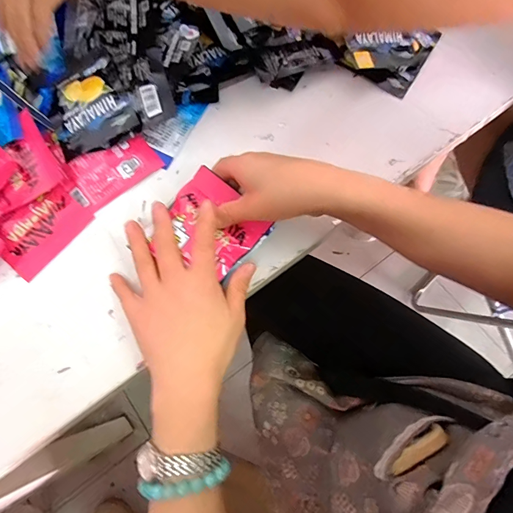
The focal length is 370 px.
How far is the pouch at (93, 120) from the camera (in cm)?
38.7
